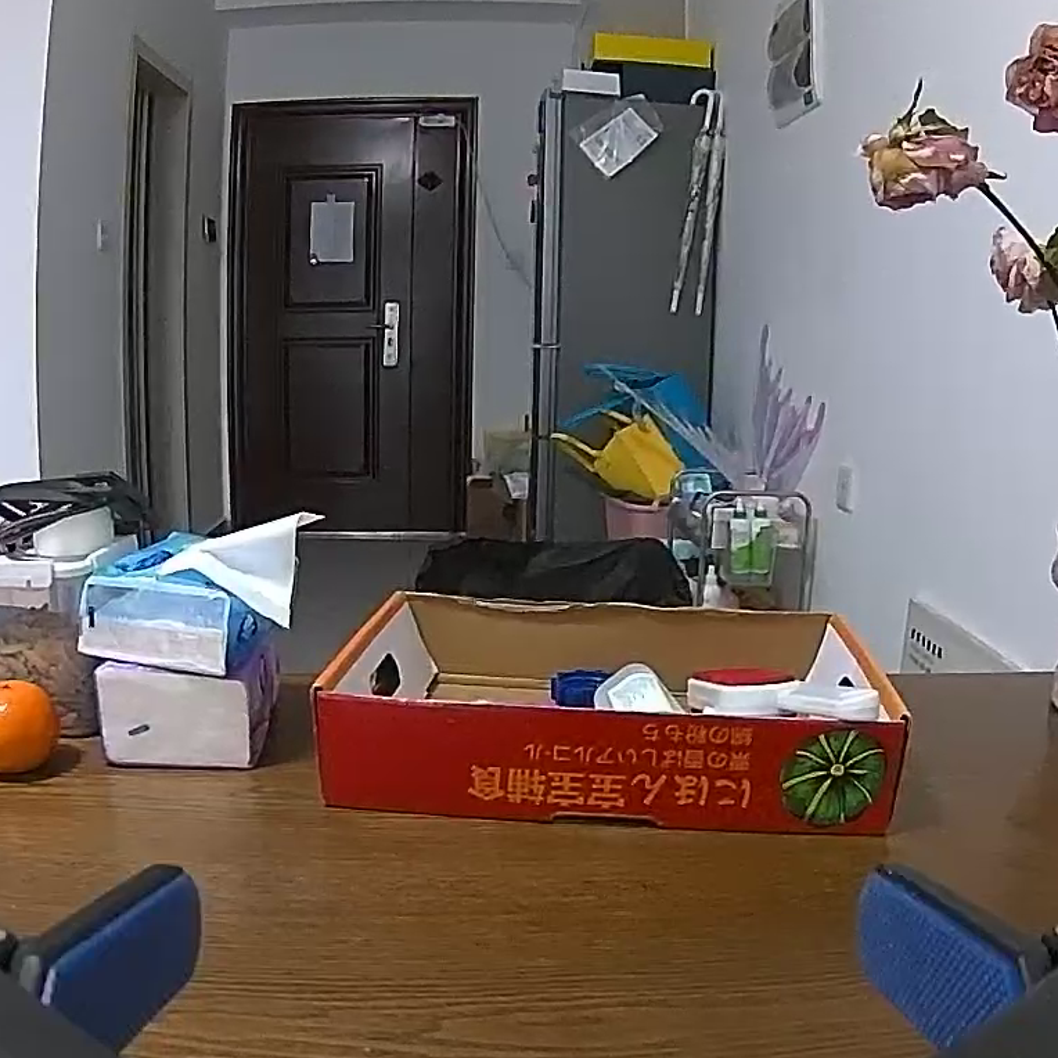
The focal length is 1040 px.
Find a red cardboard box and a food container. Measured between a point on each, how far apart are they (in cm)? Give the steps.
Red cardboard box: at (434, 718), depth ~ 56.1 cm
Food container: at (18, 604), depth ~ 63.2 cm
Offset in the image plane ~ 29.5 cm
Depth offset = 63.2 - 56.1 = 7.1 cm
Distance = sqrt(offset in the image plane**2 + depth offset**2) = sqrt(29.5**2 + 7.1**2) = 30.3 cm
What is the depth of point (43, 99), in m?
2.402
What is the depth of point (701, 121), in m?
3.000
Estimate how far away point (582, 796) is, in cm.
56.8
